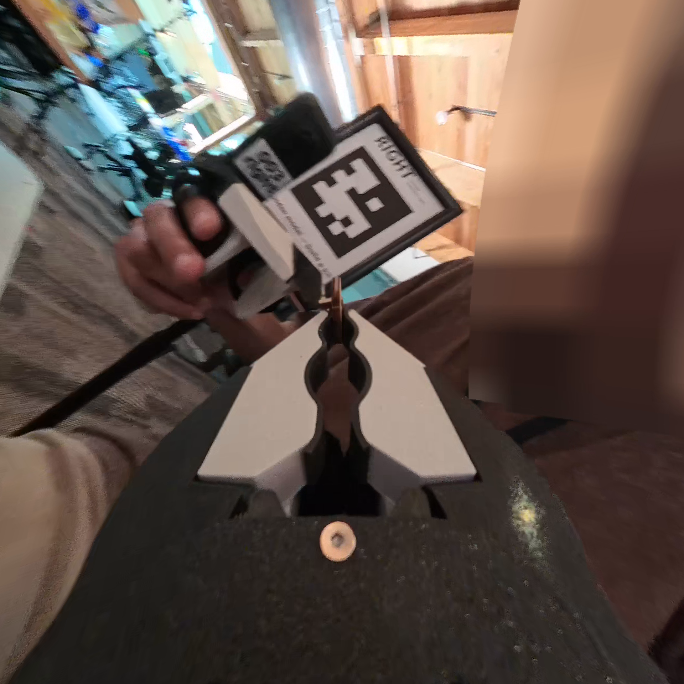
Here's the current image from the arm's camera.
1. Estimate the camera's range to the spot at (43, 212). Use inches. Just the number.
62.8
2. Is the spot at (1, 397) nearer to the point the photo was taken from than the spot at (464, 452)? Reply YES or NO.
NO.
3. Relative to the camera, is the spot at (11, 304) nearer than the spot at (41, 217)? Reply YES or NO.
YES.
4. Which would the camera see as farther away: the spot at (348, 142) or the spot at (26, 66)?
spot at (26, 66)
